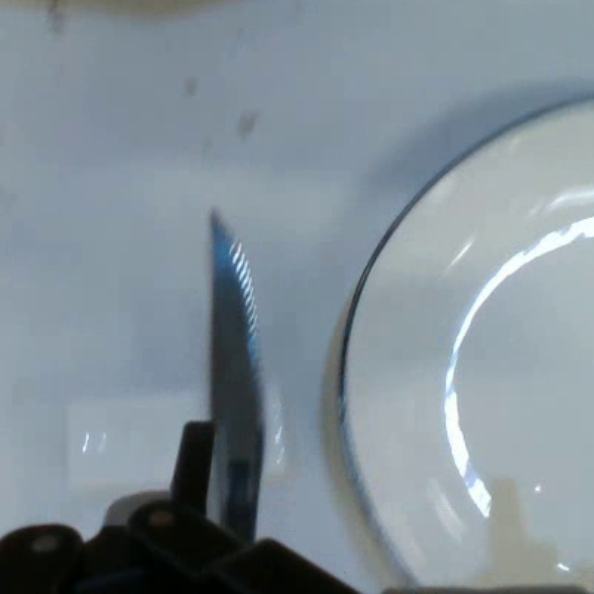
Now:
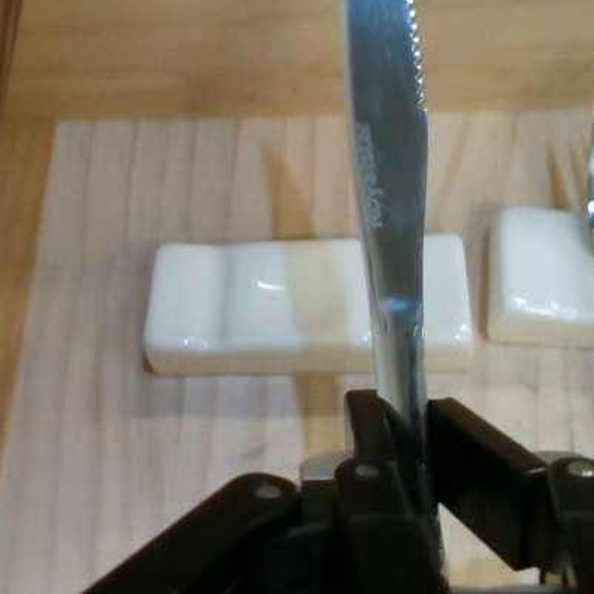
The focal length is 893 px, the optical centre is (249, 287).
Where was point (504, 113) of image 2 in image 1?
out of view
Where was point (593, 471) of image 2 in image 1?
on the gripper
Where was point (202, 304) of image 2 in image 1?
out of view
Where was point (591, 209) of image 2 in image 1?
out of view
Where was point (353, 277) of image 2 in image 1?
out of view
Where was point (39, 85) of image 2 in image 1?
out of view
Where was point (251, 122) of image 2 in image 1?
out of view
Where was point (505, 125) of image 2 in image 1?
out of view
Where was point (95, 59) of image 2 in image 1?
out of view
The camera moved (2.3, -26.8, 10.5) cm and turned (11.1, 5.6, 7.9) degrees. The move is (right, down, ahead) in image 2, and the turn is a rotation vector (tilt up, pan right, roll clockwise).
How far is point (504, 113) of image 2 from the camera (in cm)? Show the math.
In image 1: out of view, so can't triangulate
Estimated depth: about 33.1 cm
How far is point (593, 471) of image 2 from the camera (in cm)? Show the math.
In image 1: it moves with the camera, so can't triangulate
Estimated depth: about 13.2 cm
